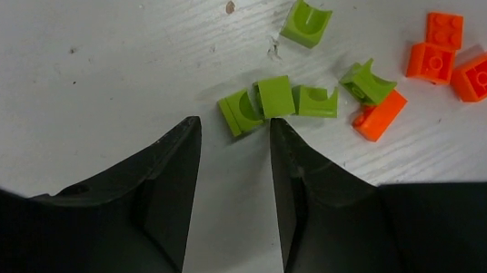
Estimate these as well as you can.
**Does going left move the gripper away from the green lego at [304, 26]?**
yes

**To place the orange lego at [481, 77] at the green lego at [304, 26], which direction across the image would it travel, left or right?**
left

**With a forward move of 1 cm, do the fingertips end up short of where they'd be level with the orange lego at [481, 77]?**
yes

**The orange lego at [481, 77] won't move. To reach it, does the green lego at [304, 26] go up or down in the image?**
down

